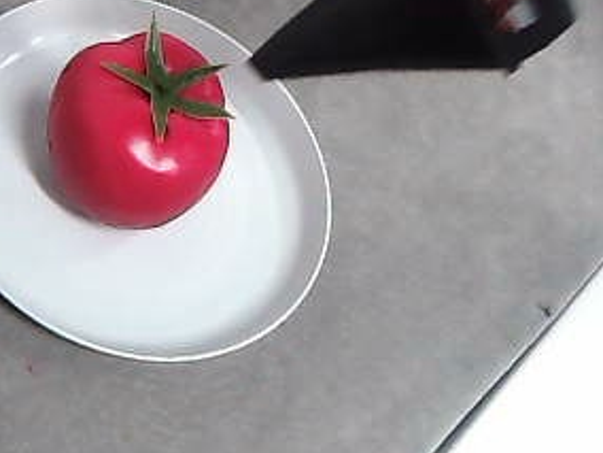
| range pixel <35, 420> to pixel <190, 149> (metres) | 0.129 |
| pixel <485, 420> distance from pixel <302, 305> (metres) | 0.110 |
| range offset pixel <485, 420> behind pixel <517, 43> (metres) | 0.164 |
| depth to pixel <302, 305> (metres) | 0.462 |
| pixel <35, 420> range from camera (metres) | 0.381 |
